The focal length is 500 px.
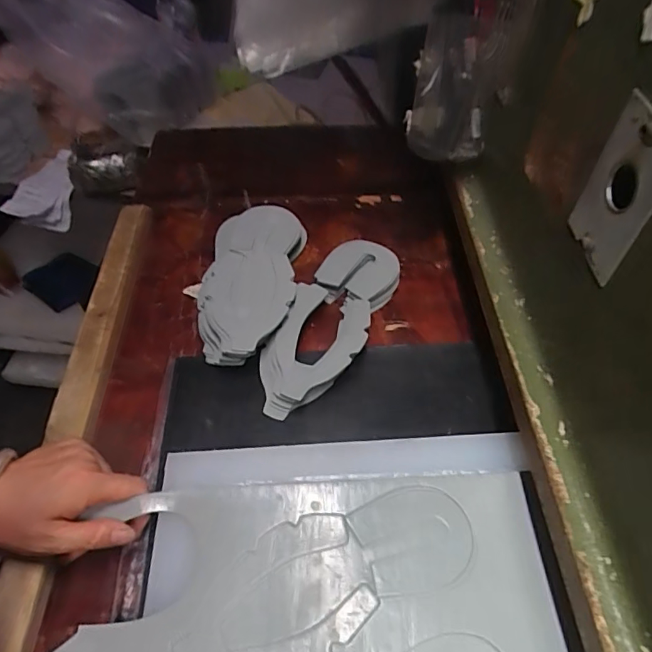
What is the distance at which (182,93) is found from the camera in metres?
0.945

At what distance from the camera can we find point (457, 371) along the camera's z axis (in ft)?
1.559

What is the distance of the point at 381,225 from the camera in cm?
63.1

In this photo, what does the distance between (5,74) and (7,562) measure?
40.57 inches

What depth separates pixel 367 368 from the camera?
0.484 meters

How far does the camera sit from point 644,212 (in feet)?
0.867

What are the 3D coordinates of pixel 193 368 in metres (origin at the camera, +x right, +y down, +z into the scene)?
(-0.128, 0.041, 0.483)

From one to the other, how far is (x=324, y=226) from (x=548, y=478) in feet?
1.292

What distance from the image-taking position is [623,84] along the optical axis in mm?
278

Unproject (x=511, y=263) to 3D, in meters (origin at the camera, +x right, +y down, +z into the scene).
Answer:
(0.161, -0.054, 0.435)

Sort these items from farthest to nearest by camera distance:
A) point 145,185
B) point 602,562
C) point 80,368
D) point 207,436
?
point 145,185, point 80,368, point 207,436, point 602,562

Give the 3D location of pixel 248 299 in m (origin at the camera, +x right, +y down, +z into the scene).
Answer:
(-0.074, -0.025, 0.480)

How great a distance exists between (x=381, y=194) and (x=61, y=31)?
66.3 cm

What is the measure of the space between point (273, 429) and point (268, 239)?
0.685ft

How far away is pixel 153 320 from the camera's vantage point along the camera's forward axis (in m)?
0.525

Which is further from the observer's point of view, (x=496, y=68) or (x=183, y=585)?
(x=496, y=68)

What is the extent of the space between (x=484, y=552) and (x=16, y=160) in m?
1.026

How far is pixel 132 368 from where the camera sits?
0.483 m

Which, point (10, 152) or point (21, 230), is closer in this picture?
point (10, 152)

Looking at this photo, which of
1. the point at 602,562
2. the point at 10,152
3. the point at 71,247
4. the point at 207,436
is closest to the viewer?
the point at 602,562

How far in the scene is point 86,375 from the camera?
0.464m

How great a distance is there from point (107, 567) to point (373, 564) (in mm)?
196
